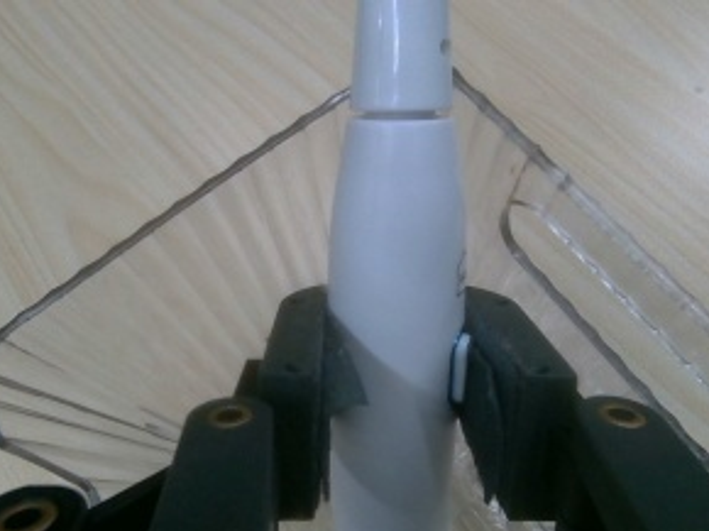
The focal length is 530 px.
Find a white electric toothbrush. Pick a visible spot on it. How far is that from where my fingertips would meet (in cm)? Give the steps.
Where the fingertips would meet: at (385, 324), depth ≈ 11.2 cm
White electric toothbrush: at (397, 228), depth ≈ 8.2 cm
Ahead = object depth - fingertip depth = 8.2 - 11.2 = -3.0 cm
Right of the fingertips ≈ -0.1 cm
Down from the fingertips ≈ -1.6 cm
Distance = √(ahead² + right² + down²) = √((-3.0)² + (-0.1)² + (-1.6)²) = 3.4 cm
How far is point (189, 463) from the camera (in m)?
0.061
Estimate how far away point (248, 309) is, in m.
0.197
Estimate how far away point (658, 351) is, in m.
0.184
